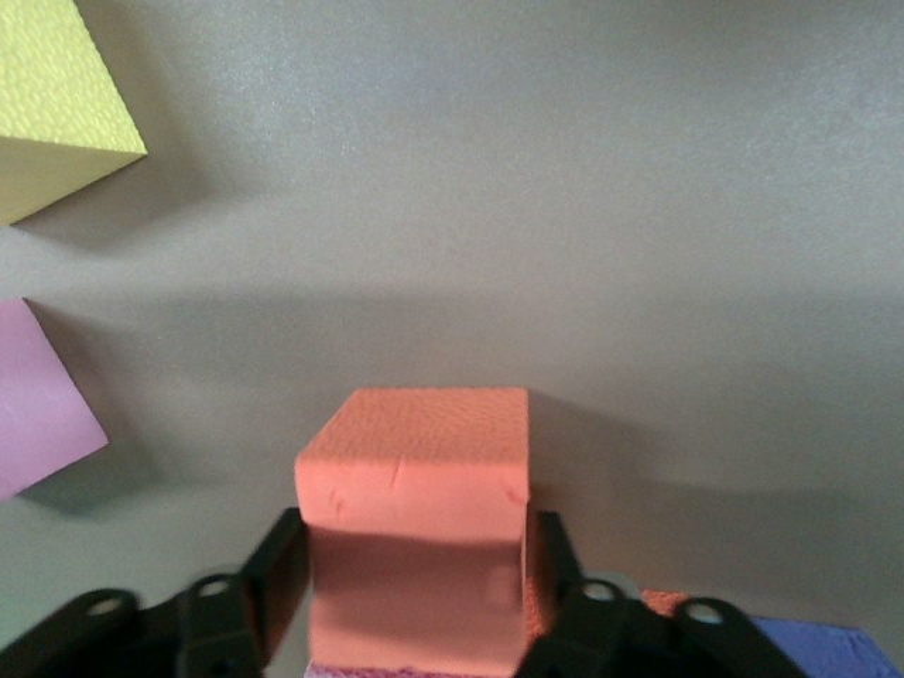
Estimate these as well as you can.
### To correct an aim that landed on the pink block at pixel (48, 424) when the orange block at pixel (413, 479) was the target, which way in the image should it move, left or right?
[A] right [B] left
[A] right

### If a robot wrongly reported which side of the orange block at pixel (413, 479) the yellow block at pixel (67, 127) is on, what did it report, left or right?
[A] right [B] left
[A] right

### Scrolling through this picture from its upper end, which of the yellow block at pixel (67, 127) or the orange block at pixel (413, 479) do you come across first?
[A] the yellow block [B] the orange block
[A] the yellow block

### Drag the yellow block at pixel (67, 127) horizontally toward the nearest side edge of the frame. Which of its sides is at the front, right or left?
[A] left [B] right
[A] left

